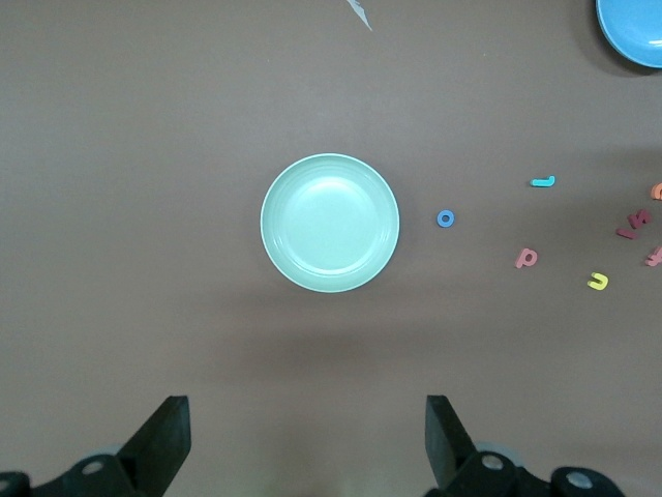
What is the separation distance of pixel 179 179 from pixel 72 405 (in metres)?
0.40

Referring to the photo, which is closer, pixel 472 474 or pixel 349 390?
pixel 472 474

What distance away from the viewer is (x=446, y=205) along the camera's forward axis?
58.8cm

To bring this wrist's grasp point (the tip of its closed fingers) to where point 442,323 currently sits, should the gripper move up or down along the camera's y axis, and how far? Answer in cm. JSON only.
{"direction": "down", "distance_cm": 4.6}

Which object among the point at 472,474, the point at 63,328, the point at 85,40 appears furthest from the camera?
the point at 63,328

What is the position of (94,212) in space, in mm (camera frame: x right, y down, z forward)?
(-355, -60, 589)

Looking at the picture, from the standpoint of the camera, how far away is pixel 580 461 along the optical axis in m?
0.65

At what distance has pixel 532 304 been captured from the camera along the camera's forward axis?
61.0 cm

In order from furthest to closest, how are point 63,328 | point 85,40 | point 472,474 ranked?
point 63,328 > point 85,40 > point 472,474

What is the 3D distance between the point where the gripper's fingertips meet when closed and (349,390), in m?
0.49

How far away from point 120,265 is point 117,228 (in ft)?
0.18

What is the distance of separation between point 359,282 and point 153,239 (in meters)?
0.31

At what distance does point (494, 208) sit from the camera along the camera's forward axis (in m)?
0.59

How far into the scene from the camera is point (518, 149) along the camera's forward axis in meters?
0.57

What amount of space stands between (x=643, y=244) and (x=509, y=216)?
0.690ft

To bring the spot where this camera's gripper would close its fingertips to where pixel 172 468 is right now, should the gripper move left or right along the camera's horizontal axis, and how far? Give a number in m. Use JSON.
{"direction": "left", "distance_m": 0.045}

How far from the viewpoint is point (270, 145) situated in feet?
1.88

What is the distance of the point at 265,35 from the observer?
55.1 centimetres

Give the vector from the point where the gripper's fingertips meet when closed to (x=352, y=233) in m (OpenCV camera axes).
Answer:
(0.037, -0.091, 0.423)

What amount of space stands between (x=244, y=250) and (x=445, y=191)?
1.010 feet

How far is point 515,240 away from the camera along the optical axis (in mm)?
595

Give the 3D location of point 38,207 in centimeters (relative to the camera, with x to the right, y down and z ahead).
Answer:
(-43.7, -6.7, 58.8)

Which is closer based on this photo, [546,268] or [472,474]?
[472,474]

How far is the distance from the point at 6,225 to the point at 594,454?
984 mm

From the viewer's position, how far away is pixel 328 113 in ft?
1.86

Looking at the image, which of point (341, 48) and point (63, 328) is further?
point (63, 328)

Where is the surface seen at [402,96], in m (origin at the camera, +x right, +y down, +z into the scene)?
(0.097, -0.220, 0.564)
